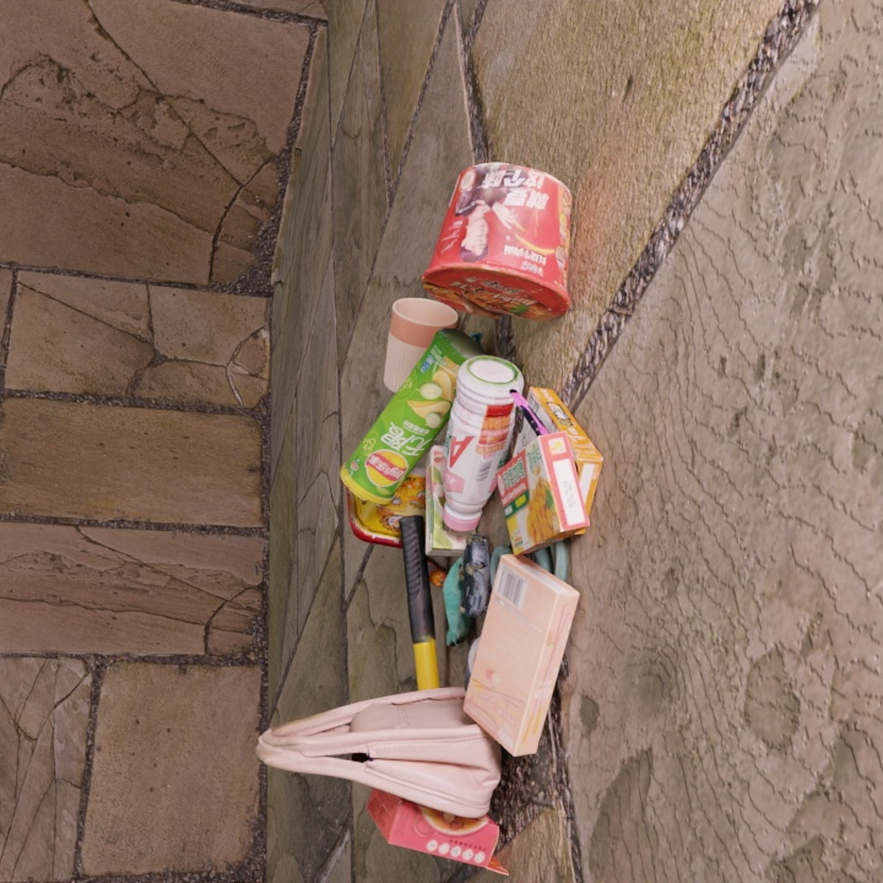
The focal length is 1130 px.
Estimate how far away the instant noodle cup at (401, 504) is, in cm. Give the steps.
Edges: (425, 456), (355, 536)
Physical span across the view ≈ 13.4 cm
Span in pixels = √((425 - 355)² + (536 - 456)²) = 106 px
Depth = focal length · physical span / span in pixels = 1130 · 13.4 / 106 = 142.8 cm
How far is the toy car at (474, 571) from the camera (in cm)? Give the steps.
Edges: (477, 533), (475, 618)
Physical span across the view ≈ 9.0 cm
Span in pixels = √((477 - 475)² + (618 - 533)²) = 85 px
Depth = focal length · physical span / span in pixels = 1130 · 9.0 / 85 = 119.6 cm
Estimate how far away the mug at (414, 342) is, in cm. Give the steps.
Edges: (454, 309), (384, 385)
Physical span across the view ≈ 13.0 cm
Span in pixels = √((454 - 384)² + (385 - 309)²) = 103 px
Depth = focal length · physical span / span in pixels = 1130 · 13.0 / 103 = 142.6 cm
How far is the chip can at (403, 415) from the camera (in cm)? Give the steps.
Edges: (470, 337), (357, 497)
Physical span across the view ≈ 22.4 cm
Span in pixels = √((470 - 357)² + (497 - 337)²) = 196 px
Depth = focal length · physical span / span in pixels = 1130 · 22.4 / 196 = 129.1 cm
